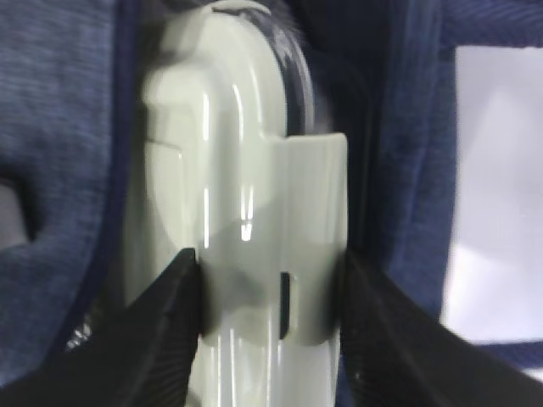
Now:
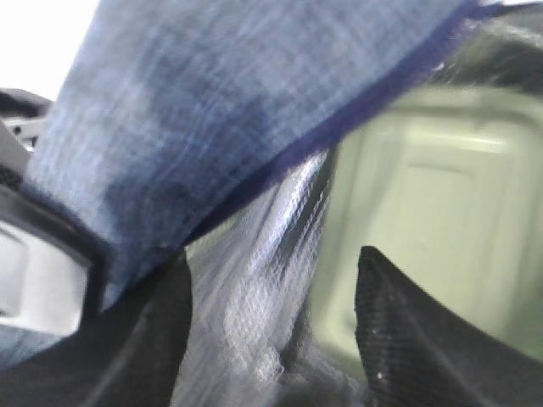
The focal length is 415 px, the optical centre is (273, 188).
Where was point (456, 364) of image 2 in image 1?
on the gripper
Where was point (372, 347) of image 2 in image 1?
on the gripper
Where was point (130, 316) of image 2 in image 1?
on the gripper
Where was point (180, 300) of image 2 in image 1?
on the gripper
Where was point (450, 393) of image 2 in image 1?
on the gripper
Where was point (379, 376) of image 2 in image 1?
on the gripper
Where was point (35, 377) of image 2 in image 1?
on the gripper
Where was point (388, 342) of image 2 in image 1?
on the gripper
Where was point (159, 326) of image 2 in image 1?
on the gripper
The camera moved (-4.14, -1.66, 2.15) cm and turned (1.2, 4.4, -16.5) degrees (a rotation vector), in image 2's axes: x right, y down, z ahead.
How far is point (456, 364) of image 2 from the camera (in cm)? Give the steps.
Match in image 1: it moves with the camera, so can't triangulate
Depth by eye ~ 6.6 cm
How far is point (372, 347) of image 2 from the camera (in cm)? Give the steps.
Match in image 1: it moves with the camera, so can't triangulate
Depth by eye ~ 10.1 cm
